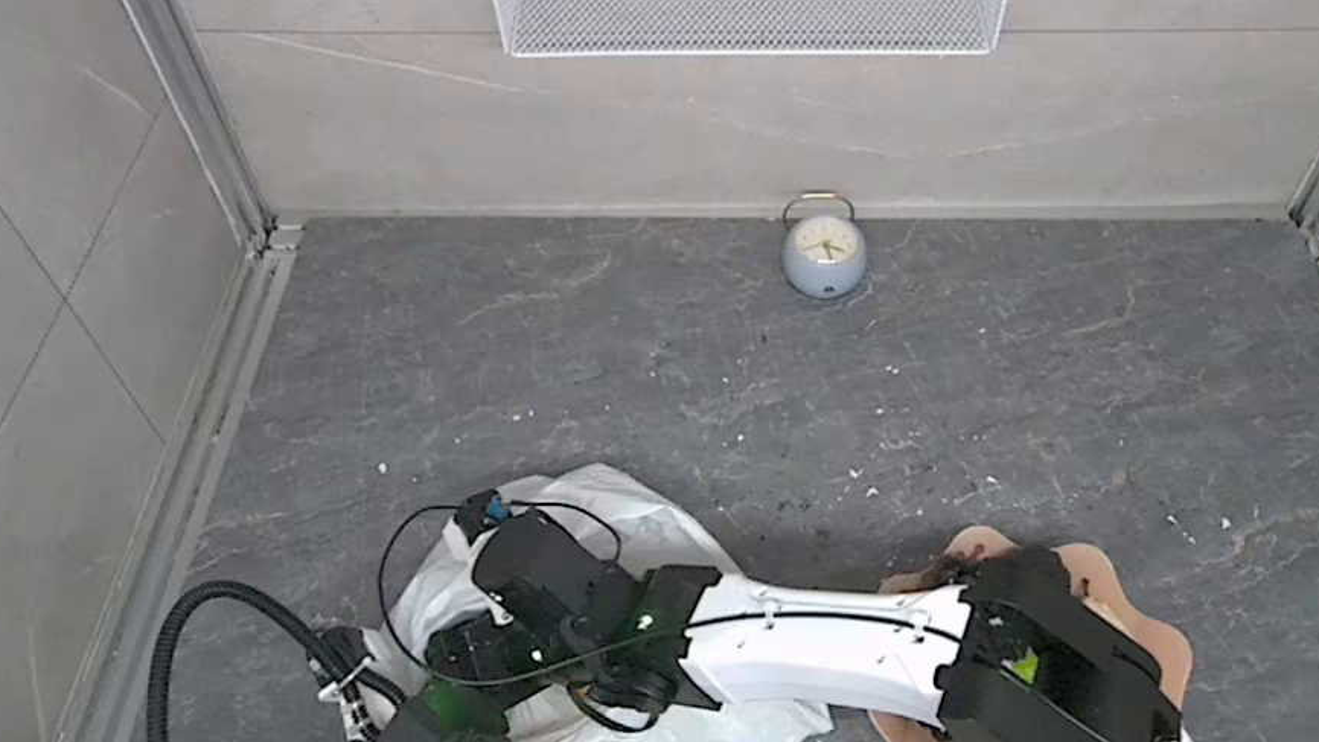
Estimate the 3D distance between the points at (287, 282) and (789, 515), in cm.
59.7
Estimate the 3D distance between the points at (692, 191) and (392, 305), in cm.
34.6
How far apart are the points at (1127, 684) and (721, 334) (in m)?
0.626
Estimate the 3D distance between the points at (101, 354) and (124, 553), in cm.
19.0
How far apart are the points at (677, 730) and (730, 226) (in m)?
0.596
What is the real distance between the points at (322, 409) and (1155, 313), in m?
0.845
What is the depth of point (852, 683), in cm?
59.0
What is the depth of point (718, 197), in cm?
124.4
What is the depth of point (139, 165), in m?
1.041
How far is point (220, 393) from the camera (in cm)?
111.3
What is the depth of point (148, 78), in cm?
107.6
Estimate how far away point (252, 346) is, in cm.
114.7
